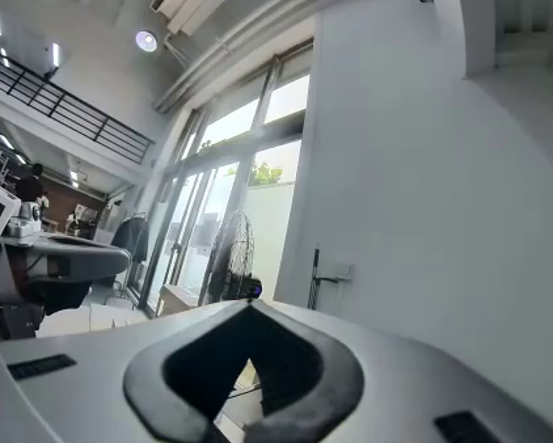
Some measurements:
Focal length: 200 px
Operator: What's the depth to the surface at column 269, row 223?
Robot: Approximately 188 cm
Operator: What's the depth to the surface at column 197, row 43?
Robot: Approximately 345 cm
Operator: What's the depth to the surface at column 290, row 172?
Robot: Approximately 195 cm
Operator: What's the depth to the surface at column 138, row 180?
Robot: Approximately 477 cm
Operator: What's the depth to the surface at column 311, row 186?
Robot: Approximately 127 cm
